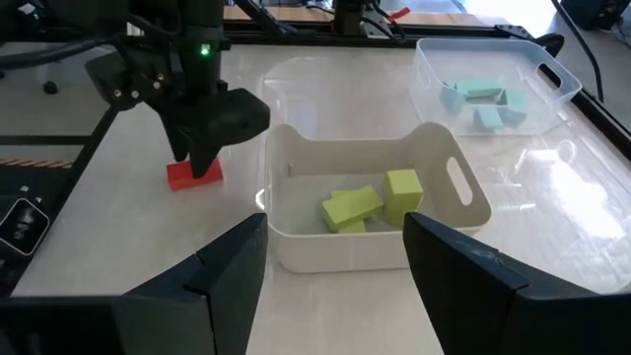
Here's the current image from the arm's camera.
are your jaws left of the red block at pixel <180, 177>? -> No
with the gripper stationary, does the small teal block at pixel <487, 119> need to move left to line up with it? -> Yes
Seen from the wrist camera, is moving the yellow-green block at pixel <349, 207> toward the small teal block at pixel <487, 119> a move to the right or to the left? -> Right
i'm wondering: would 0.3 metres forward take the fingertips past the red block at pixel <180, 177>? -> Yes
Along the gripper's pointing axis, does a displacement of 0.46 metres leave the fingertips short of the plane level with the yellow-green block at pixel <349, 207>? -> No
